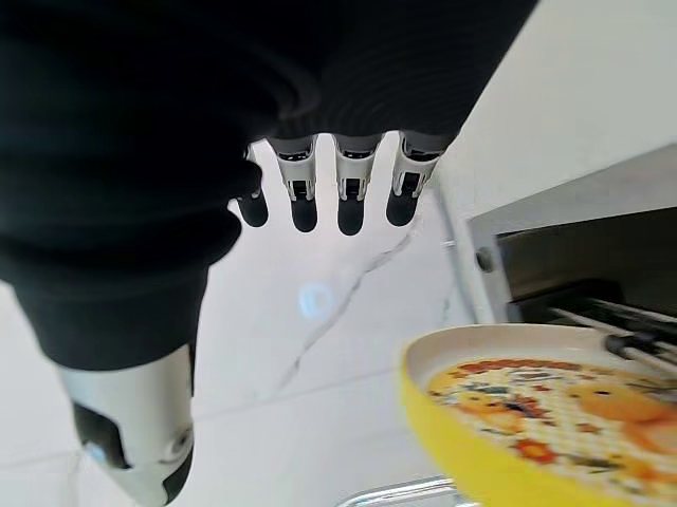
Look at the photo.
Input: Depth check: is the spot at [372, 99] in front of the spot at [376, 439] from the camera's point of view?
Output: Yes
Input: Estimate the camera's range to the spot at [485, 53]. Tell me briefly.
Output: Depth: 65 millimeters.
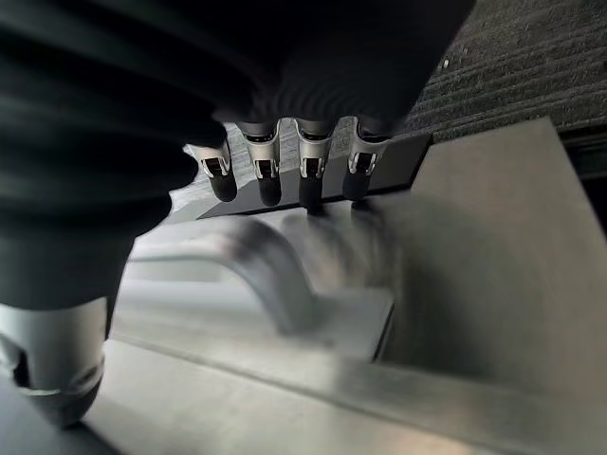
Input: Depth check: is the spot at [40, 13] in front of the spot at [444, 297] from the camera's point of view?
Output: Yes
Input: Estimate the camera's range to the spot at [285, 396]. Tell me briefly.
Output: Depth: 93 millimeters.
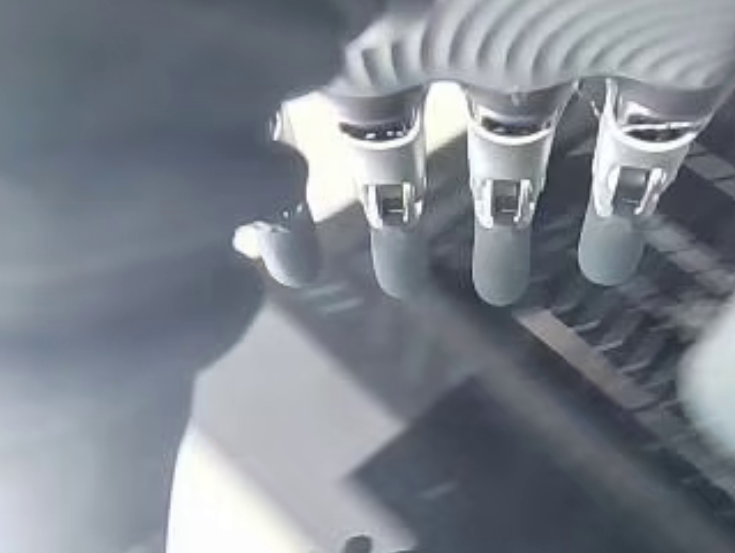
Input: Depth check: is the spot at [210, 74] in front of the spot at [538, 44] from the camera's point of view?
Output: Yes
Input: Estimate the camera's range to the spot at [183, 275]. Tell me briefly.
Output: Depth: 63 millimeters.
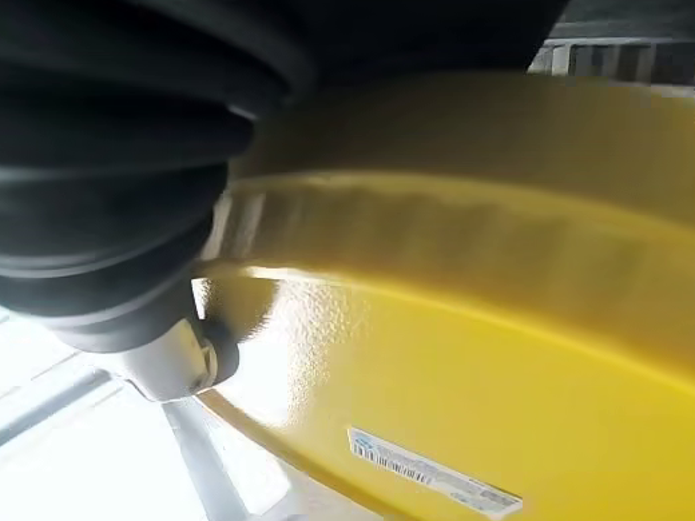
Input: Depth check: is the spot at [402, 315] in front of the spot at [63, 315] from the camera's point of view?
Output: No
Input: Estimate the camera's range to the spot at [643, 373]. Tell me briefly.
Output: Depth: 46 millimeters.
